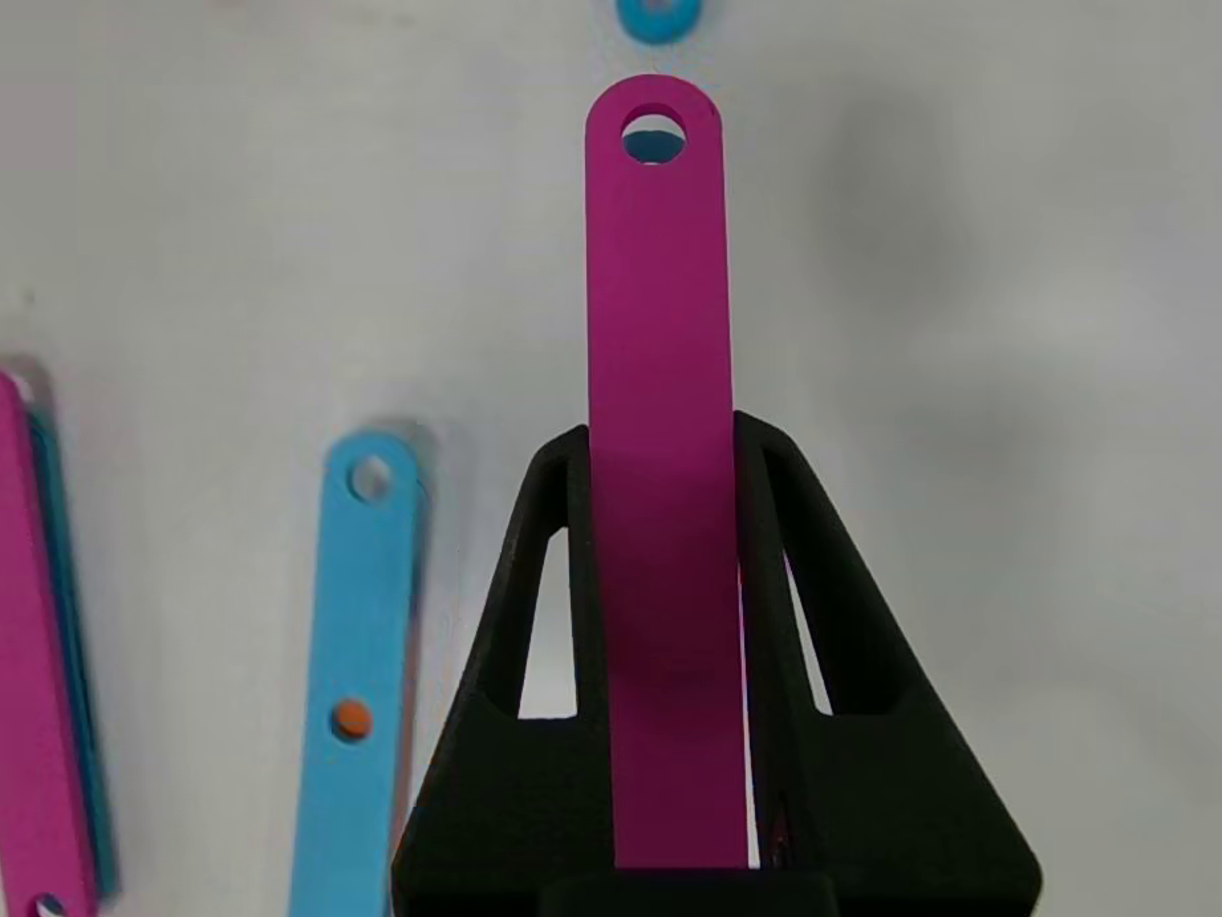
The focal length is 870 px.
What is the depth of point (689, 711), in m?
0.120
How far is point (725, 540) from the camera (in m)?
0.121
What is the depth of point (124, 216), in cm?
19.2
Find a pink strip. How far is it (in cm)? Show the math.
Pixel: (654, 266)
Endpoints: (591, 475), (734, 469)
Span in the image = sqrt((734 - 591)^2 + (475 - 469)^2) = 143 px
True span ≈ 2.0 cm
Distance = focal length * true span / span in the image = 870 * 2.0 / 143 = 12.2 cm
